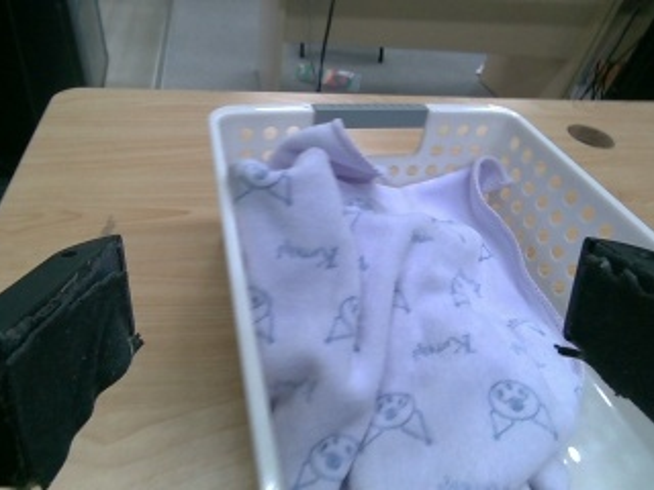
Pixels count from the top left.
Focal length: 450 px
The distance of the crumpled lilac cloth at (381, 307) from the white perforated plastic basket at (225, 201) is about 3 inches.
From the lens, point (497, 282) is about 12 inches away.
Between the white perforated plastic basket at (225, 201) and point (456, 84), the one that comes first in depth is the white perforated plastic basket at (225, 201).
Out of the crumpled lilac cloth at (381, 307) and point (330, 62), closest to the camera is the crumpled lilac cloth at (381, 307).
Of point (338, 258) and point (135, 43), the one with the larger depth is point (135, 43).
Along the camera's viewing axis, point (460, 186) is 13 inches out.
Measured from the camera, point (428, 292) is 9 inches away.
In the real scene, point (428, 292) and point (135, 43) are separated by 93 inches, point to point.
